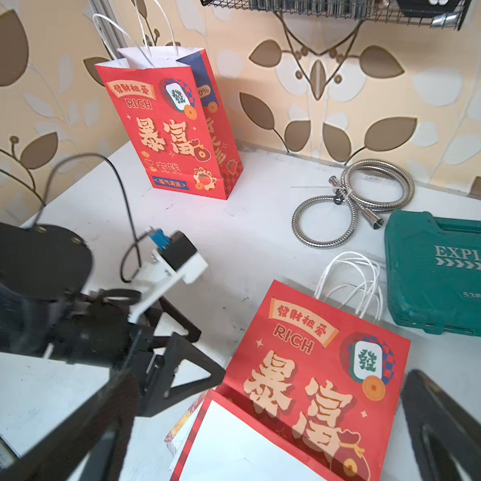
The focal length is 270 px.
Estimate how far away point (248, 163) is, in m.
0.699
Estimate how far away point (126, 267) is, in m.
0.538
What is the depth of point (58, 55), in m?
0.670
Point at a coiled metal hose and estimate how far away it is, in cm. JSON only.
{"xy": [360, 204], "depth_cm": 54.9}
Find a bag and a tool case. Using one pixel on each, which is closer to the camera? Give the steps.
Bag: pixel (160, 84), depth: about 47.0 cm
Tool case: pixel (480, 277), depth: about 38.8 cm
Comparison: 38.8 < 47.0
Answer: tool case
